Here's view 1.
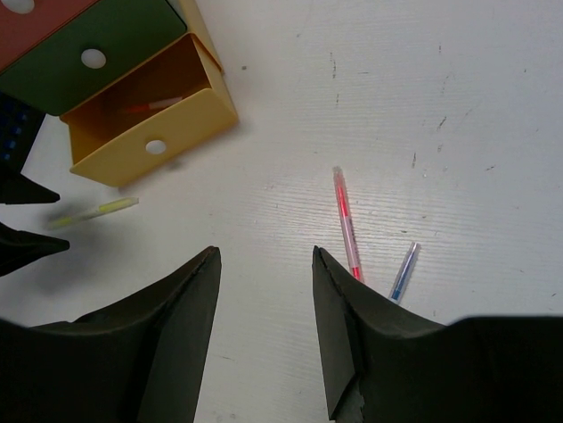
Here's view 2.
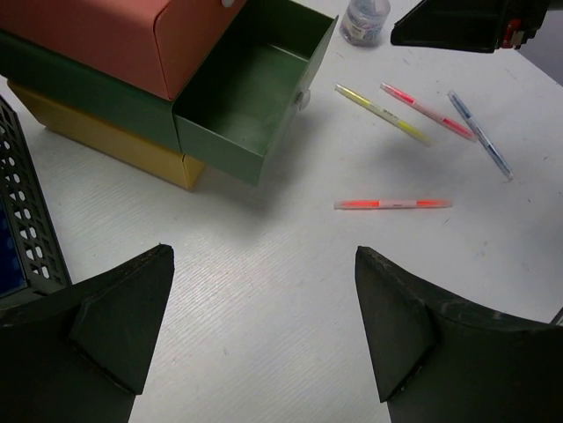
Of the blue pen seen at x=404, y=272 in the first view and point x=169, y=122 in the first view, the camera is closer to the blue pen seen at x=404, y=272 in the first view.
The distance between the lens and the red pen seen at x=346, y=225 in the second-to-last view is 12.9 inches.
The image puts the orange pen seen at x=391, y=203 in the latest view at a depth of 16.6 inches.
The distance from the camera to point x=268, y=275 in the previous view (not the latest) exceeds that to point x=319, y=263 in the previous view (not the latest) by 8.6 inches.
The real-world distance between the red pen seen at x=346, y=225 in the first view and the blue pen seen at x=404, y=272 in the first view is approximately 2.6 inches.
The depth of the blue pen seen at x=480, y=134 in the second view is 19.0 inches.
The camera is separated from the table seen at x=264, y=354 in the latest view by 13.4 inches.
